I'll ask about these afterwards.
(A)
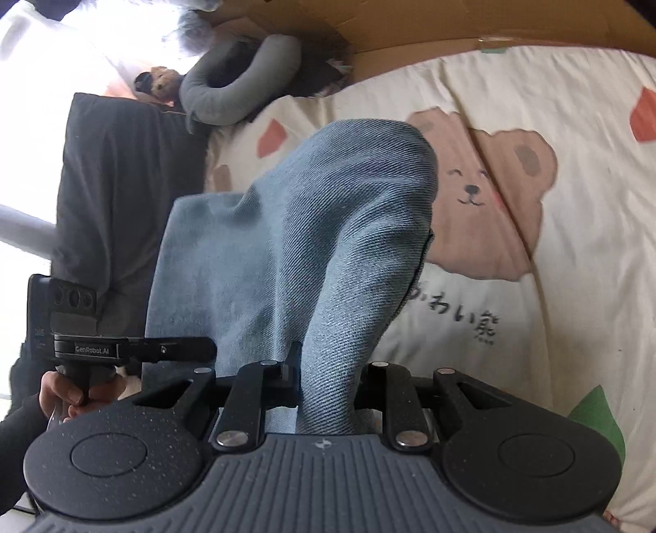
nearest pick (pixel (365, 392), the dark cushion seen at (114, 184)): Pixel (365, 392)
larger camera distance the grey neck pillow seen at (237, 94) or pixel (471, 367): The grey neck pillow seen at (237, 94)
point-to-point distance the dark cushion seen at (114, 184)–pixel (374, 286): 703 millimetres
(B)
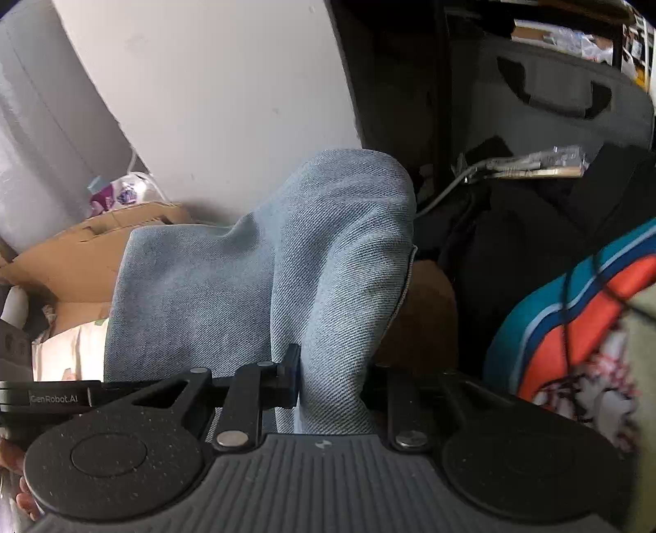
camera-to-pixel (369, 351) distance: 100 millimetres
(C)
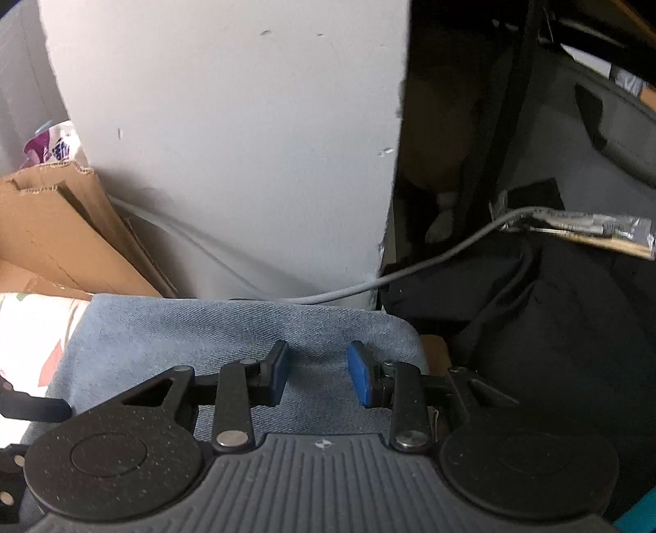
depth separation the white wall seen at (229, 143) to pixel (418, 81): 162 millimetres
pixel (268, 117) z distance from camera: 143 millimetres
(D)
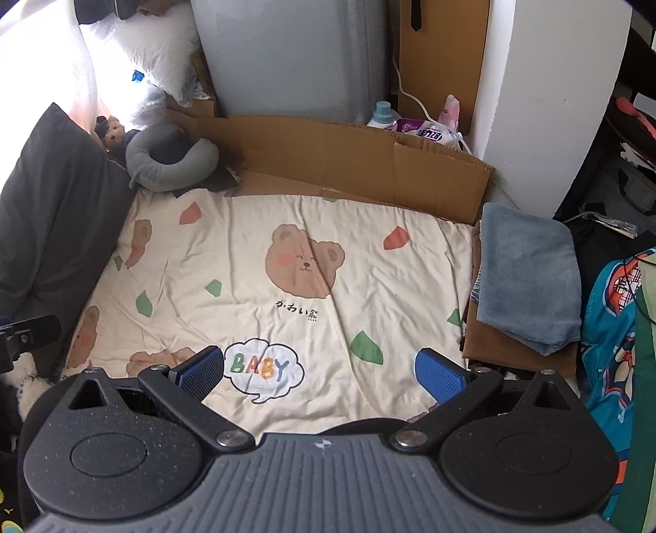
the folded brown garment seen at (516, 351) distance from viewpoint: 471 millimetres
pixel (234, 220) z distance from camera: 791 millimetres
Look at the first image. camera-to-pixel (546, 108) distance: 207 millimetres
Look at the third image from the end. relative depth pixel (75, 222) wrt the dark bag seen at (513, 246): 191 millimetres
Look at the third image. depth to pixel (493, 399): 72 millimetres
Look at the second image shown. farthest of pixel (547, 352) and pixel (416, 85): Pixel (416, 85)
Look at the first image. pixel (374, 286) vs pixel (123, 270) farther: Pixel (123, 270)
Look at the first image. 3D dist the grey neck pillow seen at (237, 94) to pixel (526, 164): 504 millimetres
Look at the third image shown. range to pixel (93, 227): 178 millimetres
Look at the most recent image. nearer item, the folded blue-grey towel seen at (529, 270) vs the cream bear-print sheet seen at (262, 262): The folded blue-grey towel
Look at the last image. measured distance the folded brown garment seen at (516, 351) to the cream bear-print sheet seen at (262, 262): 581 millimetres
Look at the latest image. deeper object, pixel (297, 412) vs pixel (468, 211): Pixel (468, 211)
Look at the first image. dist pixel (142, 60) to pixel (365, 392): 891 millimetres
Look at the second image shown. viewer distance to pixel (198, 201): 325 millimetres
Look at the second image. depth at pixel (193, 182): 303 millimetres
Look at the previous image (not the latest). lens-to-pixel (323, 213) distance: 189 millimetres
